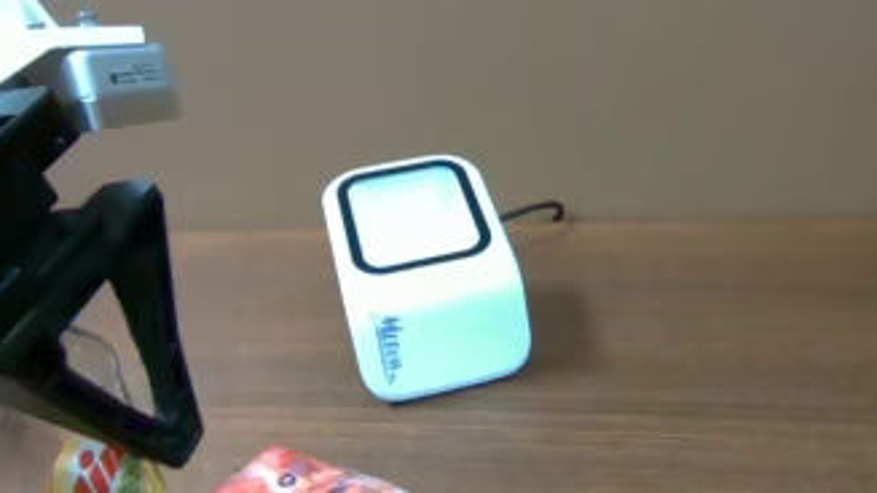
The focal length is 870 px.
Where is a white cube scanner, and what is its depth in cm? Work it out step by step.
Pixel: (427, 271)
Edges: (341, 293), (514, 256)
Size in the image = √((514 − 341)² + (293 − 256)²) = 177 px
Actual size ≈ 8.7 cm
Depth = focal length × actual size / size in the image = 870 × 8.7 / 177 = 42.8 cm
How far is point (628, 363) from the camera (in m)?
0.458
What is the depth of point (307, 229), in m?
0.667
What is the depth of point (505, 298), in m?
0.435
